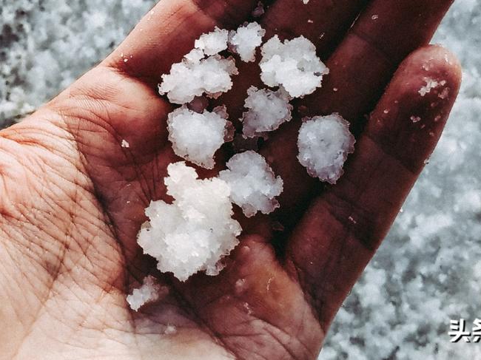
I need to know which of point (471, 176) and the white salt crumb at (189, 225) is farther from the camera.
point (471, 176)
Let me check the distance from the white salt crumb at (189, 225) to point (86, 175). Give it in cm.
2.9cm
Point (322, 38): less than 42cm from camera? True or false?
true
How far away does point (379, 188) sit from the point where this was shot, in cm?
23.5cm
Find the distance between point (471, 176) and point (379, 188). Give it in cm.
6.7cm
how far away is point (86, 175) from the camera in this shot
Give it in cm.
24.1cm
